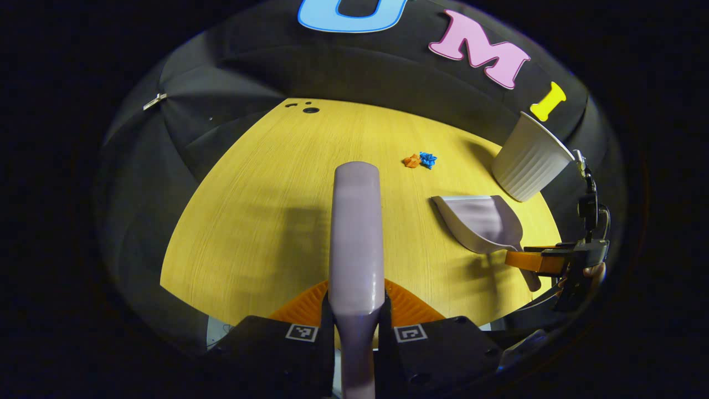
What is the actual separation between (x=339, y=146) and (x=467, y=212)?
0.326 metres

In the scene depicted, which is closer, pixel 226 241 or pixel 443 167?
pixel 226 241

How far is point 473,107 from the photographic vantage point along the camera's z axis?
449 millimetres

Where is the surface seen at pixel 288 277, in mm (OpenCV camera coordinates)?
(-85, 112, 203)

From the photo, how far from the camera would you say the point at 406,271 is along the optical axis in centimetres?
23.1

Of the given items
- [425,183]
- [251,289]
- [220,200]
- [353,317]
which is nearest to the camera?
[353,317]

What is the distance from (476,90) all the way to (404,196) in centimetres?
54.2

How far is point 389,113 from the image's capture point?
0.548 m

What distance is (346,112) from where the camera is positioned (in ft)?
1.661

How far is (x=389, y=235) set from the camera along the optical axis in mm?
266

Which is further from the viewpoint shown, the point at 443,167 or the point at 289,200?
the point at 443,167

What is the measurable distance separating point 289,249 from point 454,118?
71.9cm

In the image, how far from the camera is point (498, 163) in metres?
0.392

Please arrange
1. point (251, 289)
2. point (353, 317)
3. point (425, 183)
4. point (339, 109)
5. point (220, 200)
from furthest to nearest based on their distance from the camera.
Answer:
point (339, 109)
point (425, 183)
point (220, 200)
point (251, 289)
point (353, 317)

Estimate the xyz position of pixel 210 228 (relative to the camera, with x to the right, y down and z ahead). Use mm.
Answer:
(-238, 49, 221)

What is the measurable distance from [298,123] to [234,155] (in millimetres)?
205

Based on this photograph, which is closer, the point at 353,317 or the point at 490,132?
the point at 353,317

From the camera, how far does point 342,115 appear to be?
489 mm

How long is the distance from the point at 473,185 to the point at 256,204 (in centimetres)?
48.5

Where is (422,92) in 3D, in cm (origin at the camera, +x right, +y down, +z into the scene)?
(23.5, -42.4, 46.0)

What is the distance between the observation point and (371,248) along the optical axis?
10.6cm

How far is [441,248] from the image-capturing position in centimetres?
26.0

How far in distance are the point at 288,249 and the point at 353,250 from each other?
158mm
